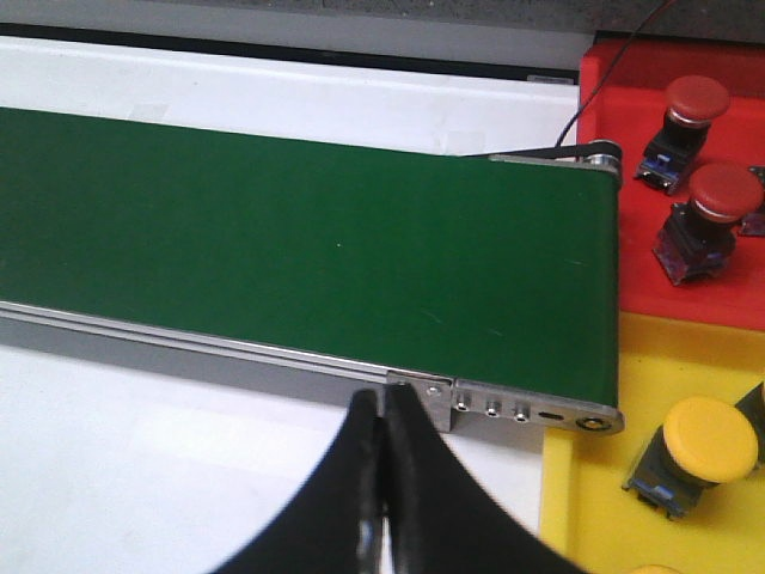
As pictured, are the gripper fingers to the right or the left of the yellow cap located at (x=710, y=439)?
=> Left
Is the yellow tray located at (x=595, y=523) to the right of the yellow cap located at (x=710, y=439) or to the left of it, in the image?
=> Left
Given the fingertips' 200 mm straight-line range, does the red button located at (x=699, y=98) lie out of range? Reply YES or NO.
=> YES
